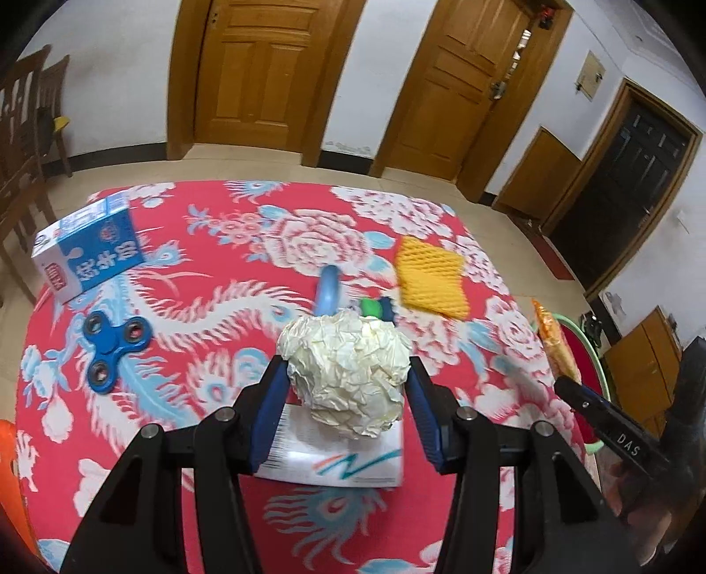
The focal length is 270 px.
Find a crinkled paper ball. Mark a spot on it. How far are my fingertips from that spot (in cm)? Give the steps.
Where the fingertips would meet: at (349, 363), depth ≈ 13.1 cm
Crinkled paper ball: at (349, 363), depth ≈ 9.8 cm
Forward = object depth − fingertip depth = 9.8 − 13.1 = -3.3 cm
Right of the fingertips ≈ 0.0 cm
Down from the fingertips ≈ -0.8 cm
Straight-line distance = √(forward² + right² + down²) = √((-3.3)² + 0.0² + (-0.8)²) = 3.4 cm
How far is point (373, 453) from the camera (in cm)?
14.5
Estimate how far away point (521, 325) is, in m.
0.291
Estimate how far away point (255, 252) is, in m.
0.252
